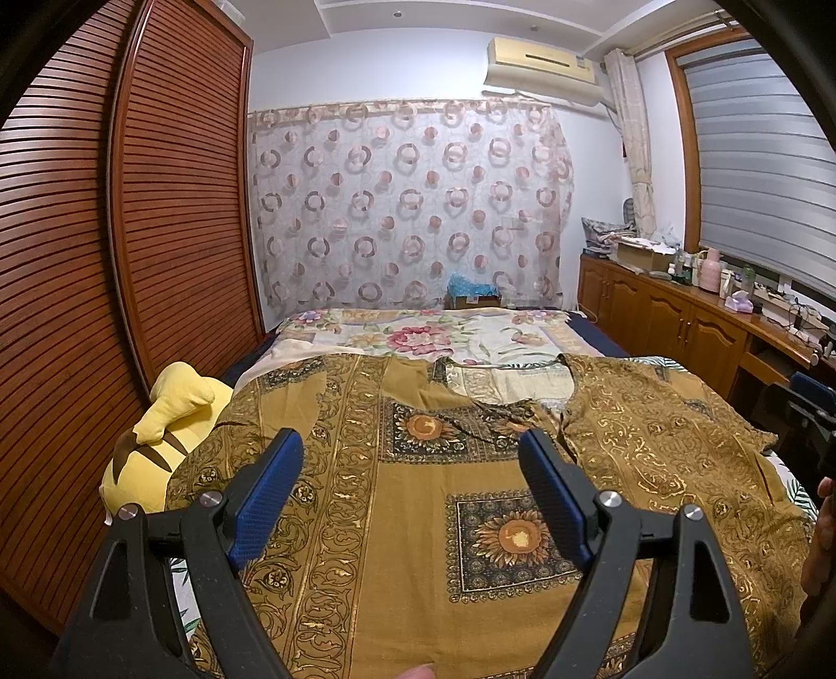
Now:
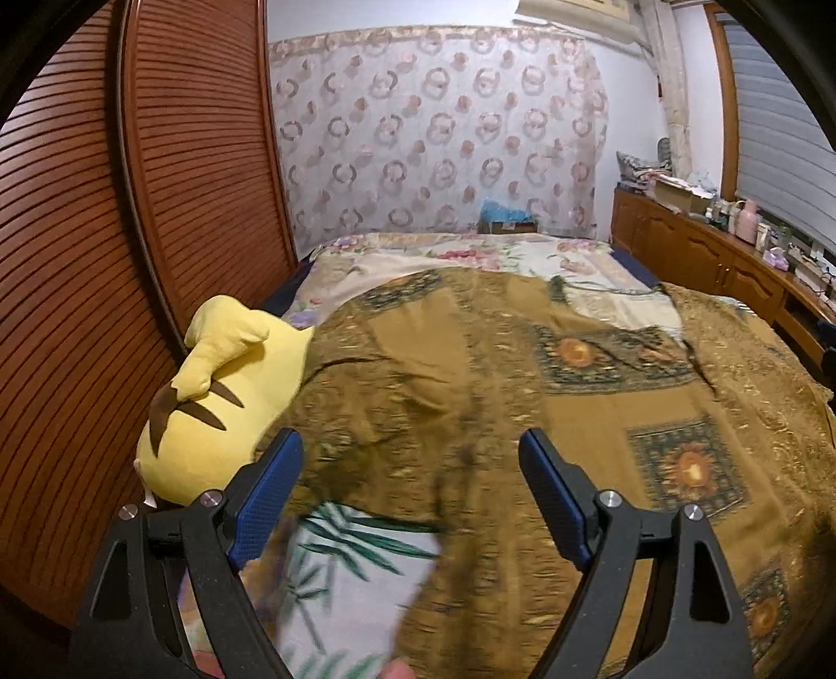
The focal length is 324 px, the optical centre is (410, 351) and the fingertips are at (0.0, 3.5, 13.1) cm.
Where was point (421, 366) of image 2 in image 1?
[273, 431]
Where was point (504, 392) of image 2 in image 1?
[340, 457]
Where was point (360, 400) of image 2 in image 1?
[229, 450]
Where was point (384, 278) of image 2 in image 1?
[284, 362]
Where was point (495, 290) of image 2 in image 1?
[372, 372]
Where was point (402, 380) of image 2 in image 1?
[257, 440]
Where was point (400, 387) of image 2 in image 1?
[254, 444]
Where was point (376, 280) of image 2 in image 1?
[279, 363]
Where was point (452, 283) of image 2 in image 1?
[330, 368]
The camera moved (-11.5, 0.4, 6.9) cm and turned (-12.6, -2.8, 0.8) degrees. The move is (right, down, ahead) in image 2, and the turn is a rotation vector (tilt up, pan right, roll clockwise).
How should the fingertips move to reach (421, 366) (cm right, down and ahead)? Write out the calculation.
In image 1: (273, 431)
Lens distortion: too large to triangulate
Estimated depth: about 21.3 cm
Right of the camera = (x - centre x) * depth / focal length = (421 - 410) * 21.3 / 324 = 0.7 cm
Down from the camera = (y - centre y) * depth / focal length = (366 - 351) * 21.3 / 324 = 1.0 cm
Offset = (right, down, depth) - fingertips = (0.7, 1.0, 21.3) - (0.0, 3.5, 13.1) = (0.7, -2.5, 8.2) cm
Between the fingers? no
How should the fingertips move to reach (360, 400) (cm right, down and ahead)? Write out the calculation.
In image 1: (229, 450)
Lens distortion: too large to triangulate
Estimated depth: about 19.5 cm
Right of the camera = (x - centre x) * depth / focal length = (360 - 410) * 19.5 / 324 = -3.0 cm
Down from the camera = (y - centre y) * depth / focal length = (400 - 351) * 19.5 / 324 = 2.9 cm
Offset = (right, down, depth) - fingertips = (-3.0, 2.9, 19.5) - (0.0, 3.5, 13.1) = (-3.0, -0.6, 6.4) cm
Between the fingers? no
